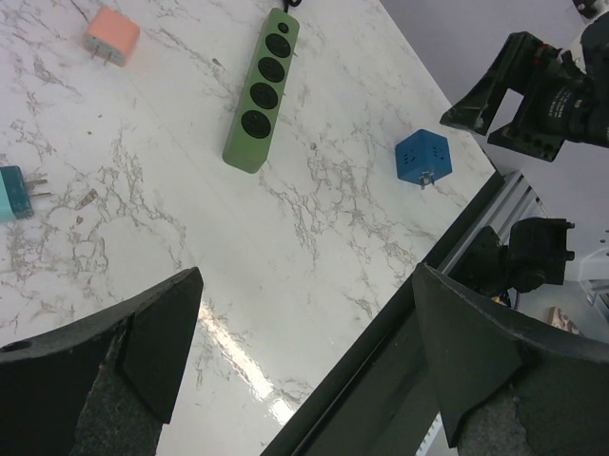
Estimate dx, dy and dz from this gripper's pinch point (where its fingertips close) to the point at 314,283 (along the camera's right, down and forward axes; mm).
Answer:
(7, 47, 301)

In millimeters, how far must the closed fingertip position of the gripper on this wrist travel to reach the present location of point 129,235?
275

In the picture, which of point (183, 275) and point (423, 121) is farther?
point (423, 121)

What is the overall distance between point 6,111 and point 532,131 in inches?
20.19

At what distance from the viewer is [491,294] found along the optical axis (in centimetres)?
56.9

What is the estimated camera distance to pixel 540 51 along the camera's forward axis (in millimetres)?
360

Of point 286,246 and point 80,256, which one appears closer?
point 80,256

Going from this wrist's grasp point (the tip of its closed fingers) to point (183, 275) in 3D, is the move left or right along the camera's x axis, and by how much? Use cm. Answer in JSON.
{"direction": "left", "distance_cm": 4.3}

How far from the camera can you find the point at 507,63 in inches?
14.24

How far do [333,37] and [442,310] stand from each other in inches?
23.31

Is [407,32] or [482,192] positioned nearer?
[482,192]

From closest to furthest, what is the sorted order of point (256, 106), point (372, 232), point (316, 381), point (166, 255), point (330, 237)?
point (166, 255)
point (316, 381)
point (256, 106)
point (330, 237)
point (372, 232)

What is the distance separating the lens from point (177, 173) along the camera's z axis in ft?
1.327

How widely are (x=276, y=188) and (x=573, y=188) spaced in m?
0.623

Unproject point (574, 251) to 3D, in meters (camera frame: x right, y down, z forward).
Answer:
(0.334, 0.028, 0.466)

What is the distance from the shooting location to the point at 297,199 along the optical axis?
0.473 m

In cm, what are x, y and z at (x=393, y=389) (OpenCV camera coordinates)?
(10.3, 19.8, 45.7)

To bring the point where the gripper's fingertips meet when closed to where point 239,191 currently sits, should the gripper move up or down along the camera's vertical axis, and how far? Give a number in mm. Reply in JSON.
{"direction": "up", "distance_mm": 63}

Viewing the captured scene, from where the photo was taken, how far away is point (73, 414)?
0.070 metres

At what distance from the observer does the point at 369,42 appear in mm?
646

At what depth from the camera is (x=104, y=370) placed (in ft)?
0.263

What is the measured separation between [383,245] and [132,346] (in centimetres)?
45.6

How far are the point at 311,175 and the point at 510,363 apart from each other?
1.421ft

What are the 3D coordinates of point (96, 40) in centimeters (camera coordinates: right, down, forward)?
(-21.9, -19.4, 37.8)

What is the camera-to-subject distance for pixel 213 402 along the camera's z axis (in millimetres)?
356

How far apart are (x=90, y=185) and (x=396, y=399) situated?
41.7 cm

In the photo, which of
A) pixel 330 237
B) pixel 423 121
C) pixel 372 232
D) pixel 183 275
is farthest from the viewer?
pixel 423 121
